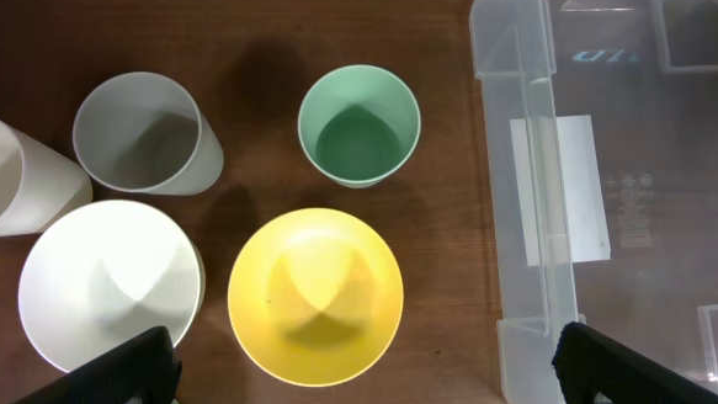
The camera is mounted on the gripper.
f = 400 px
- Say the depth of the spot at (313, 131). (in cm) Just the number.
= 29.4
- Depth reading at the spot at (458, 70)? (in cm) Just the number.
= 34.8
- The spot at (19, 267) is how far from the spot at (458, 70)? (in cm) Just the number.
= 39.3
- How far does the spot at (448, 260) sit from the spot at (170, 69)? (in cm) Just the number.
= 28.4
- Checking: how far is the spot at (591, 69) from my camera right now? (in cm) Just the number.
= 34.9
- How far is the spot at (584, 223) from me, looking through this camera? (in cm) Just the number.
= 33.0
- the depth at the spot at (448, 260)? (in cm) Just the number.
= 32.5
